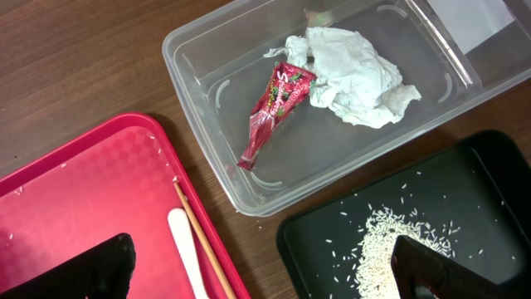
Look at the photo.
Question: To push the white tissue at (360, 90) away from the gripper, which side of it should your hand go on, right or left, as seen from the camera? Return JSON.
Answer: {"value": "left"}

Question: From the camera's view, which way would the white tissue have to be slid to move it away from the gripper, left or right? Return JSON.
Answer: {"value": "right"}

